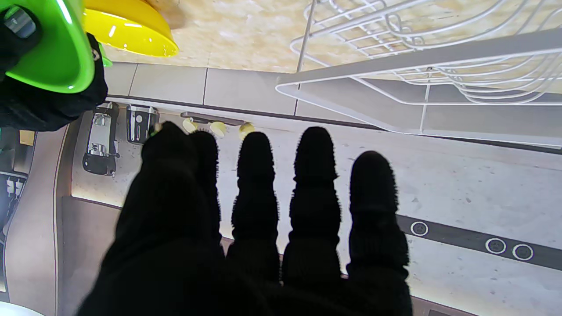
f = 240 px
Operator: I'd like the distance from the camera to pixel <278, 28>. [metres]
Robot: The camera is 0.328 m from pixel <278, 28>.
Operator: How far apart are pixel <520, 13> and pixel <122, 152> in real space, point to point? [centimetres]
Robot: Straight line: 80.0 cm.
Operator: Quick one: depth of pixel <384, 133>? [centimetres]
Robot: It's roughly 49.3 cm from the lens.
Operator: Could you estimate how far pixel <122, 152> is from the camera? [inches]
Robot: Close to 26.7 in.
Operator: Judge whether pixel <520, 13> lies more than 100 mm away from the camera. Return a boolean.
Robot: True
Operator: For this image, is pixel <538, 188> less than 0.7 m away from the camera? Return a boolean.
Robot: True
